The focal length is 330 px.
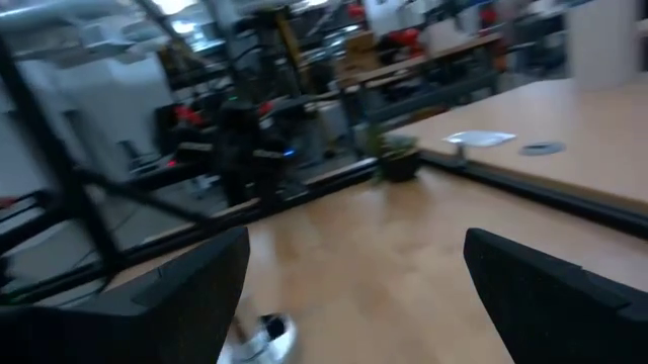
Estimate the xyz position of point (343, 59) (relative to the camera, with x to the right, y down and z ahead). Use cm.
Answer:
(12.7, -93.0, 243.6)

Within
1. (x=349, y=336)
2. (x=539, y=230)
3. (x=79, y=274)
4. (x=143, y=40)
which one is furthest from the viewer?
(x=143, y=40)

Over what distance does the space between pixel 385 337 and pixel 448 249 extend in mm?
159

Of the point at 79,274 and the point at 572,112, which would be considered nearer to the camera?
the point at 79,274

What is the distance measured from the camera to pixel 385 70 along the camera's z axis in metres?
2.403

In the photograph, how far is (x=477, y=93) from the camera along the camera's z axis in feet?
8.729

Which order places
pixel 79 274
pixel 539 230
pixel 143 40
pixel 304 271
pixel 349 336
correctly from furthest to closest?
1. pixel 143 40
2. pixel 79 274
3. pixel 304 271
4. pixel 539 230
5. pixel 349 336

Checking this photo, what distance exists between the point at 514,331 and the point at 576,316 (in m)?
0.022

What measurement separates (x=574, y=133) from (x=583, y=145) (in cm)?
8.2

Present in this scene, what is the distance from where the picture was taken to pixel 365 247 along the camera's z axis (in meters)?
0.489

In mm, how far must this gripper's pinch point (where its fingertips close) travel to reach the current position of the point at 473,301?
269

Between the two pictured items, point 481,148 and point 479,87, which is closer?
point 481,148

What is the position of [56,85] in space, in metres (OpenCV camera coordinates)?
(-3.466, -1.266, 4.162)

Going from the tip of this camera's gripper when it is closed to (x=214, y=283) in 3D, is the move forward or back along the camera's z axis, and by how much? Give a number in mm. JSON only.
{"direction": "back", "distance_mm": 29}

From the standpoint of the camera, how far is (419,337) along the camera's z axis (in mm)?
301

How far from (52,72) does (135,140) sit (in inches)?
48.16

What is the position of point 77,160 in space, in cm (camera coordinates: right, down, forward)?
(-49.7, -4.8, 64.8)

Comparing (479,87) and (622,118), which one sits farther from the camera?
(479,87)

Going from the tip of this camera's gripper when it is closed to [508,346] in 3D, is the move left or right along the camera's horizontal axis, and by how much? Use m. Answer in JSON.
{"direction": "right", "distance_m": 0.038}

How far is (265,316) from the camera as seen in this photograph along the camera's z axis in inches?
14.65

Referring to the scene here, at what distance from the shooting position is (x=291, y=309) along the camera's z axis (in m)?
0.397

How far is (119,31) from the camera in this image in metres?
4.295

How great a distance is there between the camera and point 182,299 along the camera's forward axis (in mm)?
67

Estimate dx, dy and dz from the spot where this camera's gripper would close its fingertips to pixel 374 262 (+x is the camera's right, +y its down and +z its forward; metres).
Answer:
(0.053, 0.087, 0.332)

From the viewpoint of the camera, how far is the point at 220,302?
0.084m

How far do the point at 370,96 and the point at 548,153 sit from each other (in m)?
2.062

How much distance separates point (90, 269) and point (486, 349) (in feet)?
2.548
